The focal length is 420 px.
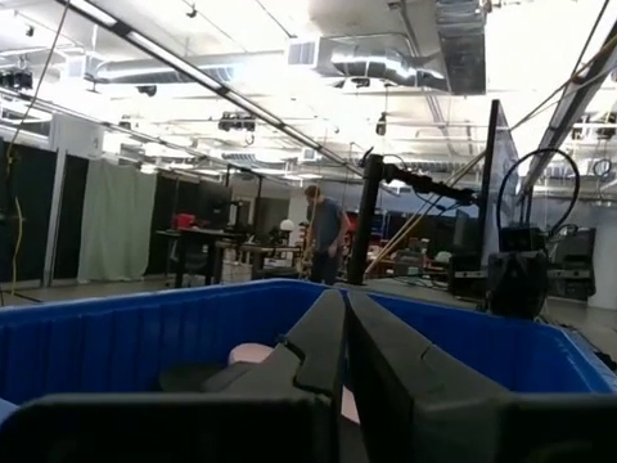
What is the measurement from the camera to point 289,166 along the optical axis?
235.86 inches

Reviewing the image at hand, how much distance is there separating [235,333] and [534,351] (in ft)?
1.307

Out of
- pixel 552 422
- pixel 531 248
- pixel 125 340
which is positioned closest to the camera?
pixel 552 422

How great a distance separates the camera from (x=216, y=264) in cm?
501.9

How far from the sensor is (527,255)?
0.559 m

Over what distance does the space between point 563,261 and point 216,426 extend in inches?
25.34

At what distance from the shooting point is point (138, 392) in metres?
0.420

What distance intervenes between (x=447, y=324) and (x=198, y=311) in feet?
1.169

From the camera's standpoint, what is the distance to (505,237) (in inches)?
24.77

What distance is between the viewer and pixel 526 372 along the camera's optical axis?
54.8cm

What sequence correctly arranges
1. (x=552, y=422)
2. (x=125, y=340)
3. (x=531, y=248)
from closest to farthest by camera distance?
(x=552, y=422), (x=125, y=340), (x=531, y=248)

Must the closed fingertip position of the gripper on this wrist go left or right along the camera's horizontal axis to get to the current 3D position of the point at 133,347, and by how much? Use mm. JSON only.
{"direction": "left", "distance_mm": 188}

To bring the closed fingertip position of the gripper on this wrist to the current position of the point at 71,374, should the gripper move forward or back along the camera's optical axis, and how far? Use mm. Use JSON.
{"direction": "forward", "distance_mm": 250}

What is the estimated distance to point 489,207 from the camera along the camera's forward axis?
1.076 metres

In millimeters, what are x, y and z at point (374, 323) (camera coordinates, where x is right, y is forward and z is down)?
(13, 84, 19)

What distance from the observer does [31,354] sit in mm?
328

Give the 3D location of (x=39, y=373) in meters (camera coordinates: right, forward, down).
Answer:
(-0.220, 0.334, 0.116)

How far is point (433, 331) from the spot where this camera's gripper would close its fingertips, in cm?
55.5

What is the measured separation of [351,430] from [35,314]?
1.033ft

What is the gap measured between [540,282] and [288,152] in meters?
5.617

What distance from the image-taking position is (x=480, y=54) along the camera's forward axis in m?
3.266

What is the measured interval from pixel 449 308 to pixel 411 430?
1.956 ft

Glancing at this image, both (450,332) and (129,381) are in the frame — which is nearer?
(129,381)

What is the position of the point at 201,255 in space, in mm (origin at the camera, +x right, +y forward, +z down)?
(-1307, 5058, 289)

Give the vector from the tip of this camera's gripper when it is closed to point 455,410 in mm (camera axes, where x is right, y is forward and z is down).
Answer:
(7, -64, 0)

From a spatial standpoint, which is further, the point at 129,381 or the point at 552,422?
the point at 129,381
